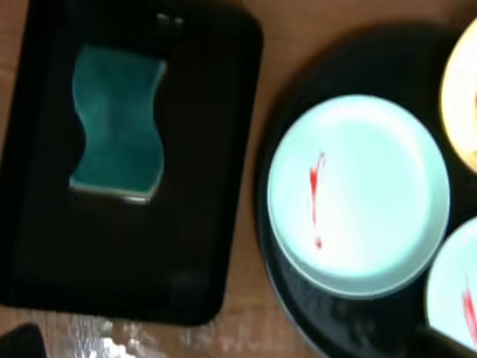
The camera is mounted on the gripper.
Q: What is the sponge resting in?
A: The black rectangular tray
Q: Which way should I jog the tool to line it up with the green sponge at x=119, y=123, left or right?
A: left
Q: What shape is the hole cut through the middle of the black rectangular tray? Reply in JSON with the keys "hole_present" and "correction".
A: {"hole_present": false, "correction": "No hole can be seen in the middle of the black rectangular tray."}
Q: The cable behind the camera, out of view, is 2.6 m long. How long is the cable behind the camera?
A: 2.6 m
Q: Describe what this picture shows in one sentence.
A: A wavy-sided sponge lies in a black rectangular tray on a brown surface, beside a round black tray holding pale dishes, some with red marks.
